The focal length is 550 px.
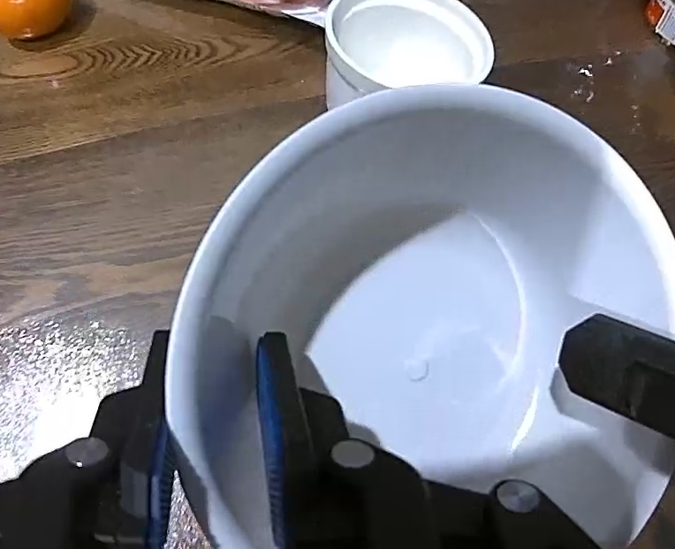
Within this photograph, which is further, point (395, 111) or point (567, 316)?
point (567, 316)

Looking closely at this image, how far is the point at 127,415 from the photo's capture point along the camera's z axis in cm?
8.9

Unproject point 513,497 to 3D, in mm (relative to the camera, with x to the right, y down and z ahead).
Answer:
(28, 34, 75)

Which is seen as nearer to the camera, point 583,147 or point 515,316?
point 583,147

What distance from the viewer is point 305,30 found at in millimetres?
320

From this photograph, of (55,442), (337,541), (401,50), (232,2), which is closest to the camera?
(337,541)

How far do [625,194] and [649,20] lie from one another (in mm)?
390

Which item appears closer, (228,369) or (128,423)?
(128,423)

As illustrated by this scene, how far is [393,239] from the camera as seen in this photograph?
5.61 inches

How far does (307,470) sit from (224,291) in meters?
0.041

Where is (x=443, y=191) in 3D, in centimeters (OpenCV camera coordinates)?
(2.8, -2.1, 13.7)

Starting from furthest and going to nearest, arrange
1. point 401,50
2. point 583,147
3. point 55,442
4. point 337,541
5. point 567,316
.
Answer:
1. point 401,50
2. point 55,442
3. point 567,316
4. point 583,147
5. point 337,541

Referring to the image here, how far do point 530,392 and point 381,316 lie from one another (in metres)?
0.048

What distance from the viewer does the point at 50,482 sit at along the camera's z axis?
0.223 ft

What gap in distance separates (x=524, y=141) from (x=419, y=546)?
0.090 m

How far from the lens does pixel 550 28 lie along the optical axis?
35.6 centimetres

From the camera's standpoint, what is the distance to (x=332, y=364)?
140mm

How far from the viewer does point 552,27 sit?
0.357 metres

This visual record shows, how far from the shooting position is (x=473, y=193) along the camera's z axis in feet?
0.446

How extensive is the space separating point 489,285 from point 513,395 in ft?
0.104

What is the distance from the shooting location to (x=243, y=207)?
103 millimetres

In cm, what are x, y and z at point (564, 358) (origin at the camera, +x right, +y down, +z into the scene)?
(5.3, 2.0, 11.6)

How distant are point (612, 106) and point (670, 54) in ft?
0.410
